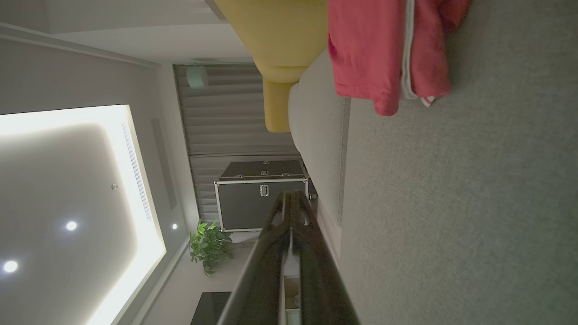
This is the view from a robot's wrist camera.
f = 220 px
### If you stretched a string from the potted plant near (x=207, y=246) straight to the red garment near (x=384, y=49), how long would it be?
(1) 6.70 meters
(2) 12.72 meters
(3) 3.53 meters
3

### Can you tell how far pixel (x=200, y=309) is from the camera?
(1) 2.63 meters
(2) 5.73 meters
1

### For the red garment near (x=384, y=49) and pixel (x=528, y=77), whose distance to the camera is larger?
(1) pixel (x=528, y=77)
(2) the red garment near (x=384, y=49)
2

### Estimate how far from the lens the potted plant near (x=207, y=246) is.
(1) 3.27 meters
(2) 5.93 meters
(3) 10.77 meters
1

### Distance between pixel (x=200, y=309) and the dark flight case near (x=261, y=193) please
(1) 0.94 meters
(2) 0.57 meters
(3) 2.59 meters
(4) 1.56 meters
4

